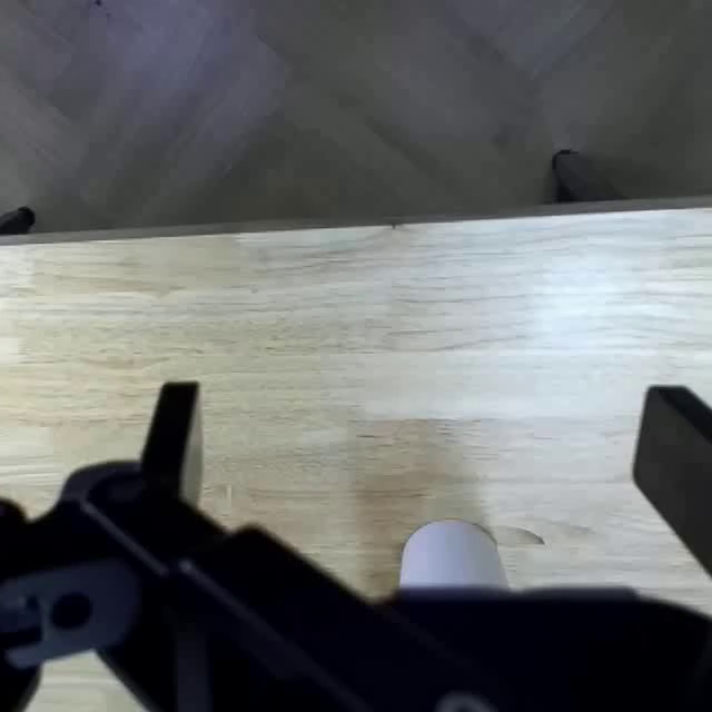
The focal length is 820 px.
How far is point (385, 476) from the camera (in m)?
0.580
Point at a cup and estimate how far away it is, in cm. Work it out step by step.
Location: (451, 556)
Endpoints: (402, 554), (498, 554)
Span in the image = 498 - 402 = 96 px
Real span ≈ 6.6 cm
Distance from the camera = focal length · real span / span in the image = 820 · 6.6 / 96 = 56.4 cm
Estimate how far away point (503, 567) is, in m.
0.564
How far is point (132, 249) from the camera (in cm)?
54.6
